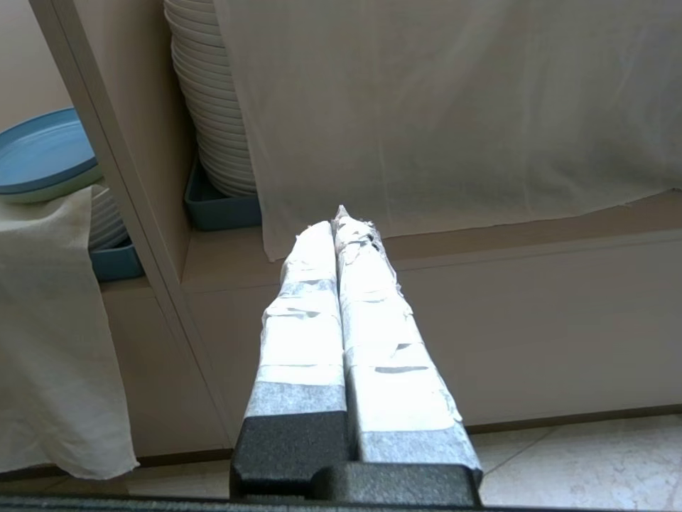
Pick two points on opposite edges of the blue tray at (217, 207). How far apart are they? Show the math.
Actual size ≈ 8.5 cm
Edge pixels: (186, 187), (248, 227)
Apparent size = √((248 - 186)² + (227 - 187)²) = 74 px
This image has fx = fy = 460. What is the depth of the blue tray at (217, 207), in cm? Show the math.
Distance from the camera = focal length · actual size / apparent size = 460 · 8.5 / 74 = 52.8 cm
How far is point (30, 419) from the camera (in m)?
0.52
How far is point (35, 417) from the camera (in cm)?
52.0
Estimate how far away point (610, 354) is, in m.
0.58
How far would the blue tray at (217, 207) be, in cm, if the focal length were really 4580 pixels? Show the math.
Distance from the camera = focal length · actual size / apparent size = 4580 · 8.5 / 74 = 526.1 cm
